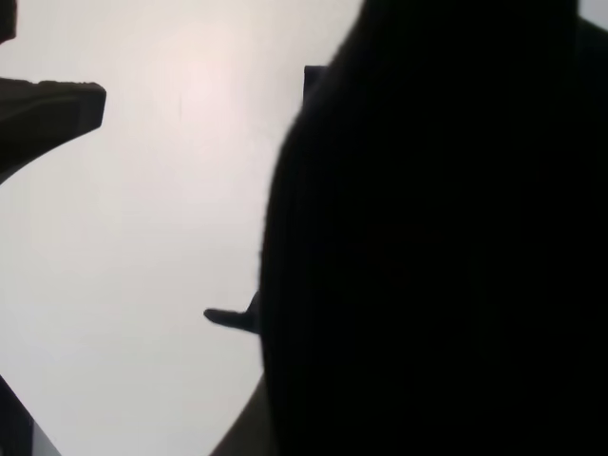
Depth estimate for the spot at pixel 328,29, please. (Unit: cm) Approx. 28.3 centimetres
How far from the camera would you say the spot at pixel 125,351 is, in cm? Approx. 42.5 centimetres
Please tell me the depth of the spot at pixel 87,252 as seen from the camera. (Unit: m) Approx. 0.434 metres
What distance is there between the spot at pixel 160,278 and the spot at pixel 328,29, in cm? Approx. 20.4 centimetres
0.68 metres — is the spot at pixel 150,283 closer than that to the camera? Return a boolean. True
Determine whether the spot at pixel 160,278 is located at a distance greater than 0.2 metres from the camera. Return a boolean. True
